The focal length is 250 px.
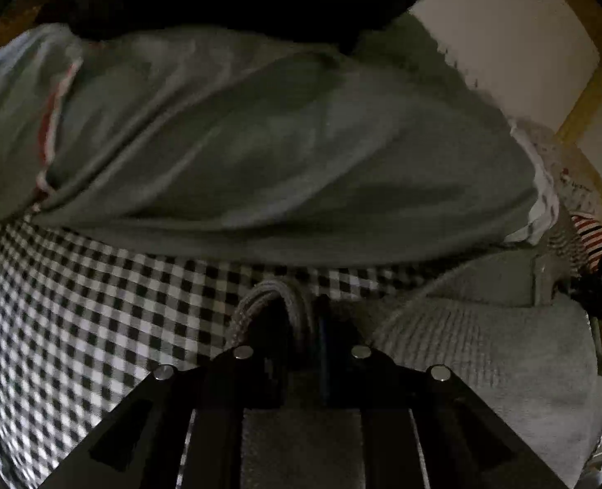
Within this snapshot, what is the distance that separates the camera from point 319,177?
0.437 ft

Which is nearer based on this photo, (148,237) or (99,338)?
(99,338)

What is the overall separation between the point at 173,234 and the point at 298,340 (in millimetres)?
115

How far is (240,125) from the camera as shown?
0.402 feet

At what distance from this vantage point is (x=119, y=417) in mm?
42

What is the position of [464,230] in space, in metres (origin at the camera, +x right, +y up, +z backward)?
(0.146, 0.013, -0.193)

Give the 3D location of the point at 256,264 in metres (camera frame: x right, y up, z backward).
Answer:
(-0.031, -0.014, -0.175)

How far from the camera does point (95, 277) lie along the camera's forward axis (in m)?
0.140

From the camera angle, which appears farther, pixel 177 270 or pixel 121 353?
pixel 177 270

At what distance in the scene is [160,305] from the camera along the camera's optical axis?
0.144m

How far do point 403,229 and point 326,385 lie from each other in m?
0.132

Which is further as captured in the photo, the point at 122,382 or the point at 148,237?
the point at 148,237

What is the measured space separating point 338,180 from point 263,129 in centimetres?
5.1

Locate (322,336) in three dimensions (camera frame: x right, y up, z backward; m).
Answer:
(0.007, -0.033, -0.087)

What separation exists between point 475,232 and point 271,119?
7.98 inches

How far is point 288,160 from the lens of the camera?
13.0 centimetres

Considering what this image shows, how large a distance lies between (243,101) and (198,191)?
0.190ft

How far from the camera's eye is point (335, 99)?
0.135 m

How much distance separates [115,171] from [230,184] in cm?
7.5

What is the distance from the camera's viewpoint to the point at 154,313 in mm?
140

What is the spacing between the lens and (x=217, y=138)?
120 mm
